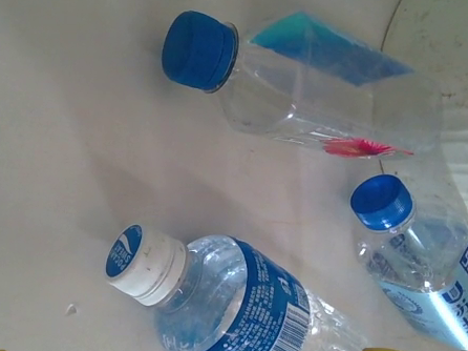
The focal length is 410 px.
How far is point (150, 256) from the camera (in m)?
0.16
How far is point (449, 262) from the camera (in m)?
0.25
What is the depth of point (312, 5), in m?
0.24
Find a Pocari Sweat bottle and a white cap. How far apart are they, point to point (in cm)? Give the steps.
Pocari Sweat bottle: pixel (236, 319), depth ≈ 16.6 cm
White cap: pixel (146, 265), depth ≈ 16.2 cm
Offset in the image plane ≈ 4.2 cm
Depth offset = 16.6 - 16.2 = 0.4 cm
Total distance = sqrt(offset in the image plane^2 + depth offset^2) = sqrt(4.2^2 + 0.4^2) = 4.2 cm
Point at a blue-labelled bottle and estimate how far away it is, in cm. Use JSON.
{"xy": [419, 248], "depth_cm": 25.2}
